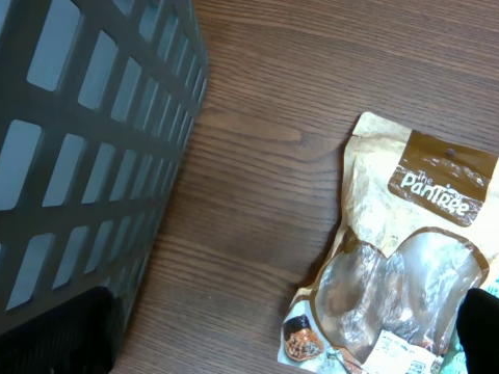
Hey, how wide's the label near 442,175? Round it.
0.07 m.
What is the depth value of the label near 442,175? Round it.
0.26 m.
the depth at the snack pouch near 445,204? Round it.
0.26 m.
